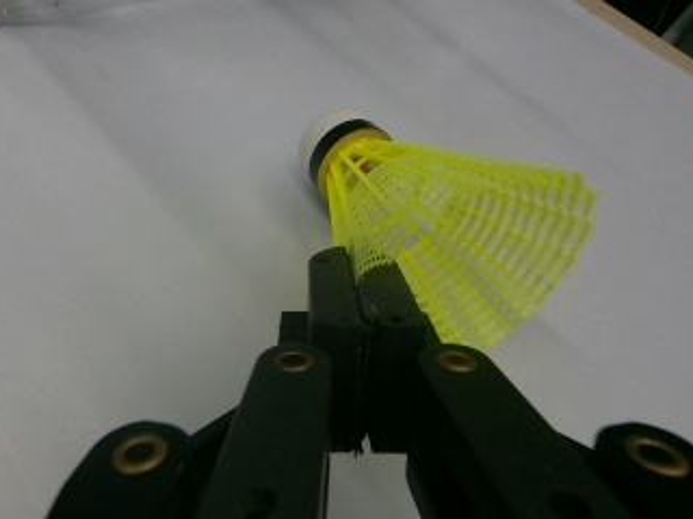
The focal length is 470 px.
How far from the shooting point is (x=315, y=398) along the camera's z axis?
2.46 inches

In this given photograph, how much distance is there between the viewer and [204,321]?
12.4cm

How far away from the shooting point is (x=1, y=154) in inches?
5.21

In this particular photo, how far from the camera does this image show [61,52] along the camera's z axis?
16.2 centimetres

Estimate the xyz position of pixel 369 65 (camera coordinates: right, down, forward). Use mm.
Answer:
(10, -87, 211)

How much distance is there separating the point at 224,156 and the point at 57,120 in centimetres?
5.5

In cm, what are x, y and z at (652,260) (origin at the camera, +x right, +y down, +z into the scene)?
(11.8, 0.0, 19.1)

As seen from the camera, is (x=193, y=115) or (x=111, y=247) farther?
(x=193, y=115)

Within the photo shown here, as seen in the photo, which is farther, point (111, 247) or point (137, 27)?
point (137, 27)

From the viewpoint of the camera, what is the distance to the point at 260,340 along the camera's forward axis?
0.12 meters

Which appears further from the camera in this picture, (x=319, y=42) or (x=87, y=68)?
(x=319, y=42)

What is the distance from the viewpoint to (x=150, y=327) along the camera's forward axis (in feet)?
0.39

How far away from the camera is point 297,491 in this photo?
48 millimetres

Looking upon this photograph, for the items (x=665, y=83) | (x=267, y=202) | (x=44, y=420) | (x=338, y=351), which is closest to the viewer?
(x=338, y=351)

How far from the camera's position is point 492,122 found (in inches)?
8.40

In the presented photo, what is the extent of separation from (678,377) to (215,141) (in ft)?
0.57

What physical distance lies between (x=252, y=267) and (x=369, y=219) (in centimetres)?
4.3

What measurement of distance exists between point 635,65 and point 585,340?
208 millimetres

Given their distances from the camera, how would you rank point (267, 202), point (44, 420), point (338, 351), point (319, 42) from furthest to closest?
point (319, 42) → point (267, 202) → point (44, 420) → point (338, 351)

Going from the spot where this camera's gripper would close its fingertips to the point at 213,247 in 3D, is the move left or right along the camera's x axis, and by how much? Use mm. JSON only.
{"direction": "left", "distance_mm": 39}

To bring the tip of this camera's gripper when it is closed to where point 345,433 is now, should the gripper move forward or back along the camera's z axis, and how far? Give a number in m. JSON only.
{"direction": "back", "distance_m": 0.033}

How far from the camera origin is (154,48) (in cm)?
17.8

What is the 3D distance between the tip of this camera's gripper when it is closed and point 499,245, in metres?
0.04

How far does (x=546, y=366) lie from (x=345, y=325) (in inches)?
3.83

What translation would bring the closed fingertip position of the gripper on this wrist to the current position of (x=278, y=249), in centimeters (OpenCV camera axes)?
(-2.1, -0.9, 3.0)

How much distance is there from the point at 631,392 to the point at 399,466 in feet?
0.28

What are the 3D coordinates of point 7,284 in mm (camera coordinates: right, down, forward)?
(-86, 6, 113)
